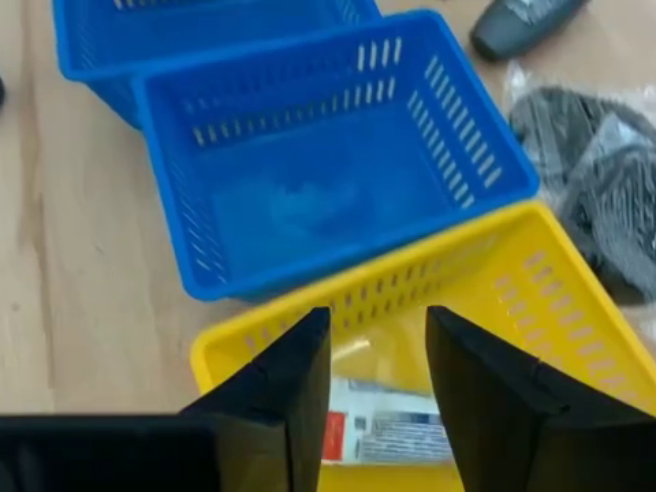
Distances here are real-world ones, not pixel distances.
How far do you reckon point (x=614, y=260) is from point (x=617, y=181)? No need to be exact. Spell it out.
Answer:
forty-seven millimetres
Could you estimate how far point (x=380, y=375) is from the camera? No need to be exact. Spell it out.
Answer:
two hundred six millimetres
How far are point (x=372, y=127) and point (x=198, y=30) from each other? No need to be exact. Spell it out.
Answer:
one hundred thirty millimetres
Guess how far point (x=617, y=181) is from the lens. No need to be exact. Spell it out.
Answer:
two hundred thirty-six millimetres
